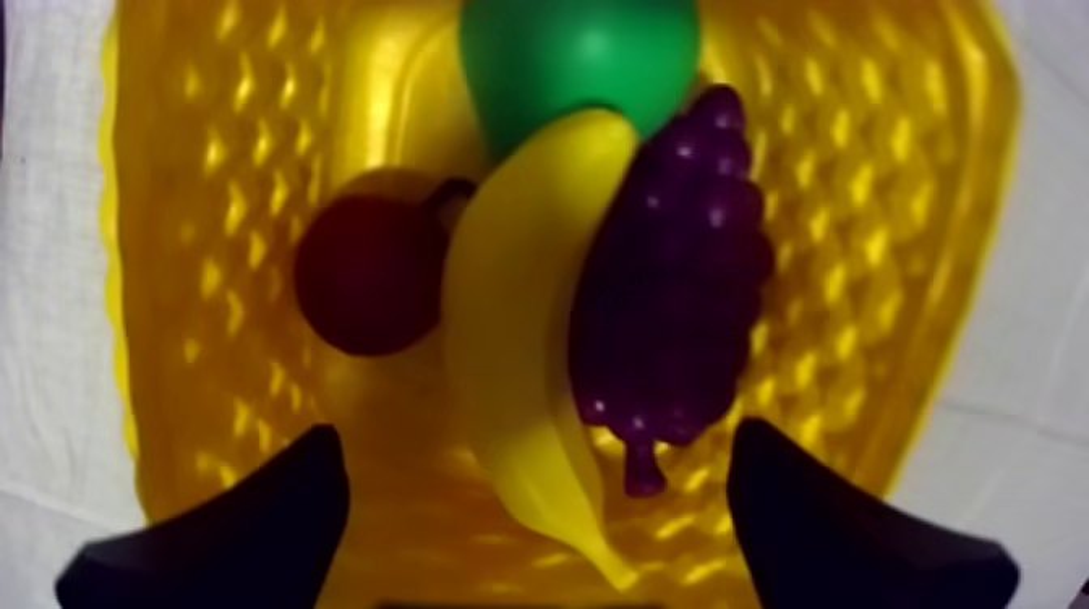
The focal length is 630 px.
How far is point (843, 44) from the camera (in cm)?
14.8
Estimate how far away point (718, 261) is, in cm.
16.4
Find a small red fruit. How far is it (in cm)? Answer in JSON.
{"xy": [365, 276], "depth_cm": 15.9}
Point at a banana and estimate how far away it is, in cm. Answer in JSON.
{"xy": [535, 357], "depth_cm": 16.0}
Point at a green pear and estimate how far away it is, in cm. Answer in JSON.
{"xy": [576, 59], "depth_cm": 13.0}
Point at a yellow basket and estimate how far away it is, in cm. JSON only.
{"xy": [211, 195], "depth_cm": 11.7}
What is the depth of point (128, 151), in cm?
8.2
